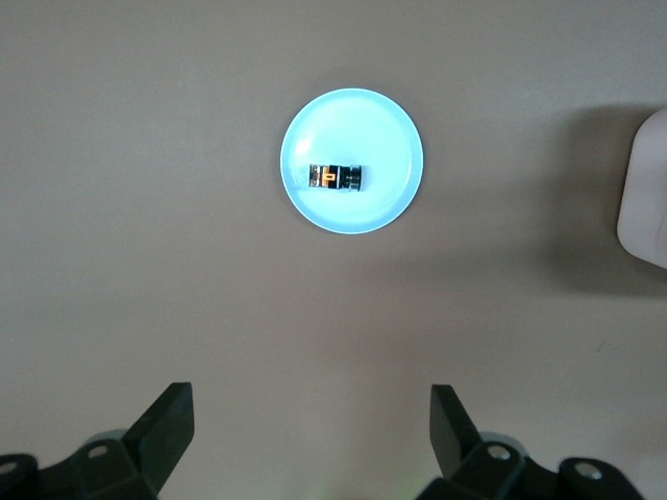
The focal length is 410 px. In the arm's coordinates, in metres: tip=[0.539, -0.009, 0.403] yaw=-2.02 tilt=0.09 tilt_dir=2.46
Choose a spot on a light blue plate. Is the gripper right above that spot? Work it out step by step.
Light blue plate: pixel (348, 127)
Spot straight below the gripper: (335, 246)
Error right in the image ≈ 0.020 m
Error up in the image ≈ 0.159 m
Image right, in the arm's axes = (cos(yaw), sin(yaw)) = (cos(-2.02), sin(-2.02)) = (-0.434, -0.901)
Image up, in the arm's axes = (-sin(yaw), cos(yaw)) = (0.901, -0.434)
Move = error right × image right + error up × image up = 0.020 × (-0.434, -0.901) + 0.159 × (0.901, -0.434) = (0.135, -0.087) m
Target = tip + move = (0.539, -0.009) + (0.135, -0.087) = (0.674, -0.096) m
Distance to move = √(0.135² + (-0.087)²) = 0.161 m
Lined up (within 0.02 m)? 0.161 ≥ 0.02, so no
